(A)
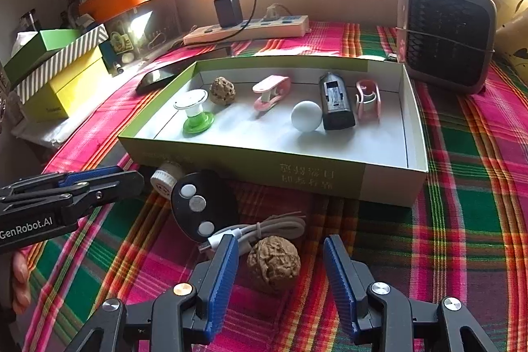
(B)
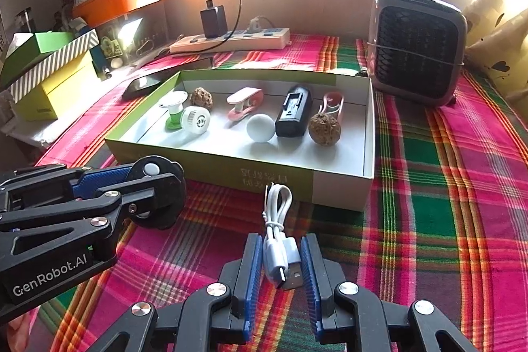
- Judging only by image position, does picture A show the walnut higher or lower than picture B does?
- Lower.
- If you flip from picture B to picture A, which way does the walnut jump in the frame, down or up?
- Down.
